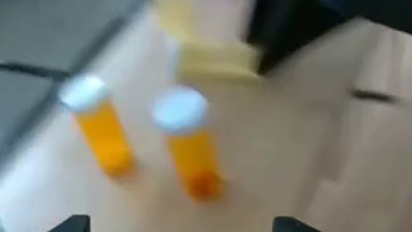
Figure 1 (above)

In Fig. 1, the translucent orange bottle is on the left.
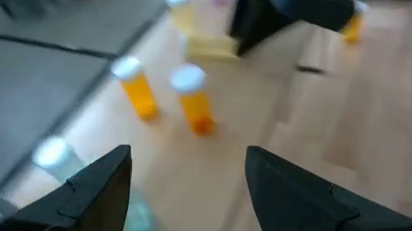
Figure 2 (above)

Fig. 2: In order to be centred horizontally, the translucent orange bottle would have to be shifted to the right.
